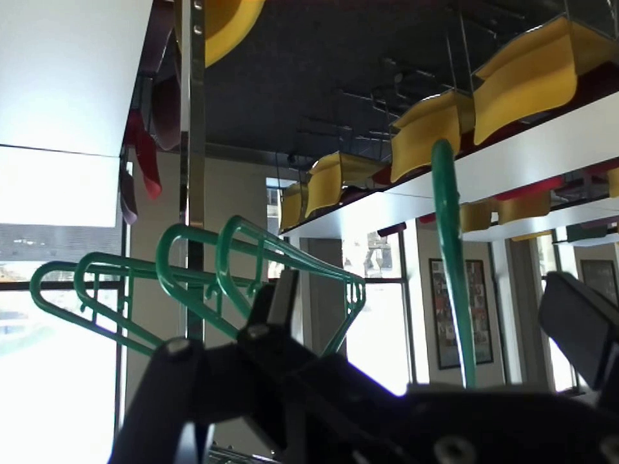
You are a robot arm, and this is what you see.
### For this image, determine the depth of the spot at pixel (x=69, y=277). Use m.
3.58 m

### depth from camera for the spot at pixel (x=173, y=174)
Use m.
3.84 m

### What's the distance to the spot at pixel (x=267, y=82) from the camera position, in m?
2.73 m

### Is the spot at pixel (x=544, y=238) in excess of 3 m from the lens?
Yes

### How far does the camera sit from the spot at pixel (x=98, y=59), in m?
1.21 m

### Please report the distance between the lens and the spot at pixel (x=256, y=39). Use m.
2.33 m

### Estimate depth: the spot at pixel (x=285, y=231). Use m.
3.77 m

